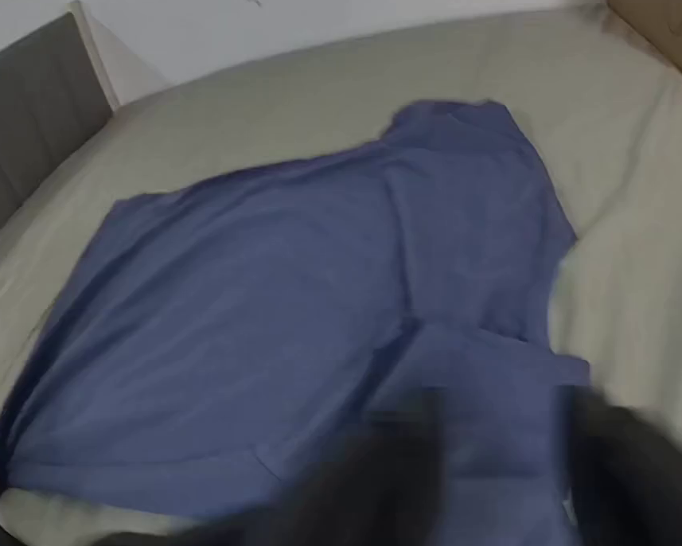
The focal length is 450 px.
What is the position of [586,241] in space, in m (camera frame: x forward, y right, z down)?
(0.354, 0.214, -0.024)

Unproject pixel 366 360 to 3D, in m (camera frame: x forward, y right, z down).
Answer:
(0.349, 0.017, 0.067)

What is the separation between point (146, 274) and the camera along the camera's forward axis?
1.780ft

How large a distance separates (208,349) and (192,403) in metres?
0.057

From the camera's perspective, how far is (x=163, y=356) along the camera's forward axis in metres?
0.435

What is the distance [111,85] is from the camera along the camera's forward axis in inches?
52.90

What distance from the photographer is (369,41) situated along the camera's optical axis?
39.30 inches

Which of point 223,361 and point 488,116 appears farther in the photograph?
point 488,116

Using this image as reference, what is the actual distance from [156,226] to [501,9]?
3.109ft

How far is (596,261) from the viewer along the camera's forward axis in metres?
0.335

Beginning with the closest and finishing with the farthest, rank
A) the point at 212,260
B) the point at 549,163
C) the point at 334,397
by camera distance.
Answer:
the point at 334,397
the point at 549,163
the point at 212,260

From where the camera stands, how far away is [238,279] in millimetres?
476

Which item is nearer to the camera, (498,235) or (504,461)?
(504,461)

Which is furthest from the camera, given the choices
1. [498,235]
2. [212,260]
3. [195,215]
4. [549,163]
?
[195,215]

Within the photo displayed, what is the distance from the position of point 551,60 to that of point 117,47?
1.292m

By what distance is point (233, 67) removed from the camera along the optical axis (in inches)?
47.57

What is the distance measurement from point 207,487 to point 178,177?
542mm

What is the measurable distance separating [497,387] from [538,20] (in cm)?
92.6

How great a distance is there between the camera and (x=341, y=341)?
37.3cm

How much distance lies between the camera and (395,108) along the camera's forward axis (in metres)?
0.663

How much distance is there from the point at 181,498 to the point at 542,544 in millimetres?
242

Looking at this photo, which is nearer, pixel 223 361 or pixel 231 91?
pixel 223 361

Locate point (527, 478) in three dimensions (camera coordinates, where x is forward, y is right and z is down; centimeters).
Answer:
(22.6, 9.5, 12.0)
